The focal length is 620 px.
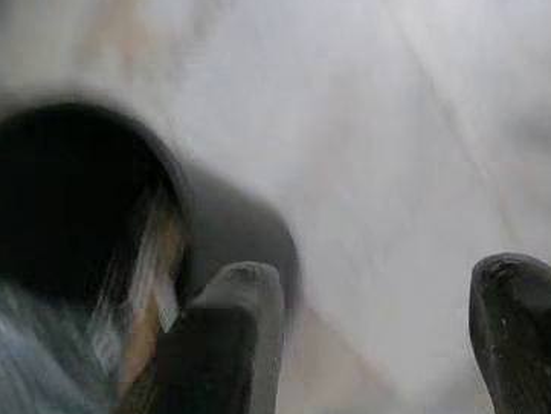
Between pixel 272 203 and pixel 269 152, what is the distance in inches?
2.56

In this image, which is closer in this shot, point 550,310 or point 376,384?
point 550,310

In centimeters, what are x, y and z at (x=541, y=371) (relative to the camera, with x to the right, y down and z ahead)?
(3.0, 1.8, 6.6)

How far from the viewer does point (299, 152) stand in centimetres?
74.2

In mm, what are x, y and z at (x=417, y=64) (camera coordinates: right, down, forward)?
(158, -158, 688)

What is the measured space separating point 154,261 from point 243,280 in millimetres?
513

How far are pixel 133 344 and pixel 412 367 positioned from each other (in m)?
0.296

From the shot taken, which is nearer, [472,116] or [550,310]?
[550,310]

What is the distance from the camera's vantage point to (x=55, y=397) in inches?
20.92

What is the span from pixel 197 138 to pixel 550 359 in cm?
76.4

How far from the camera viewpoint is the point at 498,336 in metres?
0.083

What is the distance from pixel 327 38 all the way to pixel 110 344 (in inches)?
16.39

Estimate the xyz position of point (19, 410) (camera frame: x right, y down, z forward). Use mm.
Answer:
(-213, 170, 534)

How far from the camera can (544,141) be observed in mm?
620

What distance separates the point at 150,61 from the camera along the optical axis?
860 millimetres

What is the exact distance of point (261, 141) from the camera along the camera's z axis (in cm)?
76.7

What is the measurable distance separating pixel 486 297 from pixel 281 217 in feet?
2.138

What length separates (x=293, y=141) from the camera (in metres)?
0.748

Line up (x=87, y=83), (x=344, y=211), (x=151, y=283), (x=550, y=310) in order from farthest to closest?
(x=87, y=83) → (x=344, y=211) → (x=151, y=283) → (x=550, y=310)

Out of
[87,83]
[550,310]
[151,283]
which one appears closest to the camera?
[550,310]

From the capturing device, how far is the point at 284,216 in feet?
2.433

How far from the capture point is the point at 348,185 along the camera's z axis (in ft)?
2.331
